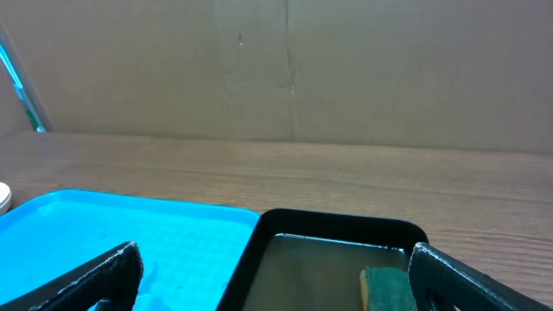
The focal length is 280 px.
### How far off is the point at 523,29 from whoever took this picture, in inches? Use a full sentence.
From the viewpoint of this photo, the point at 523,29 is 17.7 inches away.

### Determine whether the point at 394,173 is located at a distance greater than 38 inches from the camera. Return a boolean.
false

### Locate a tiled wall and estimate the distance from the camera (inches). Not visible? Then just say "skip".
skip

